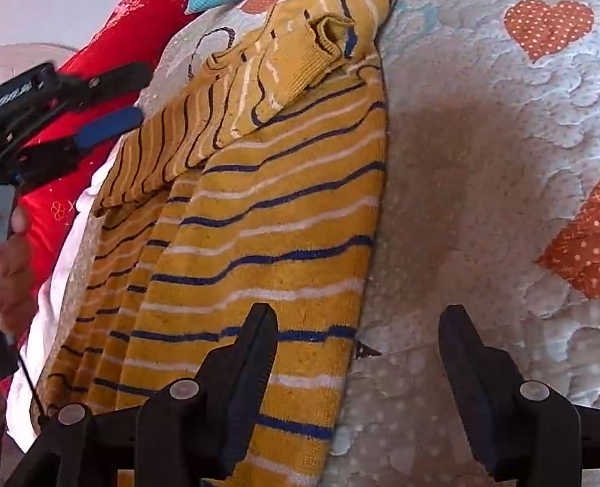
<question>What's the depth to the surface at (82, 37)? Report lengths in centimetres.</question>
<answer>165.1 centimetres.</answer>
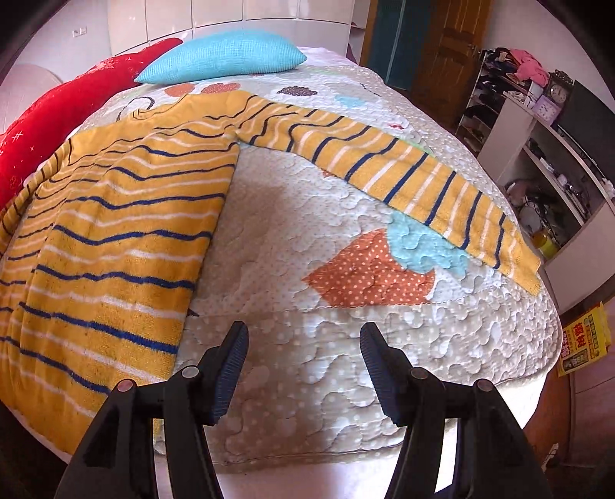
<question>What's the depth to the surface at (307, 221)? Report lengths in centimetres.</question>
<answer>18.7 centimetres.</answer>
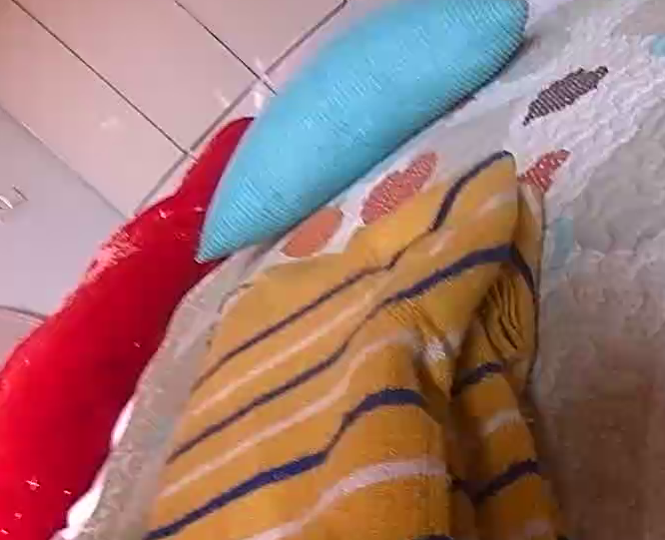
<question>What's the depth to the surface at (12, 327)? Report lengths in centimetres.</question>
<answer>179.2 centimetres.</answer>
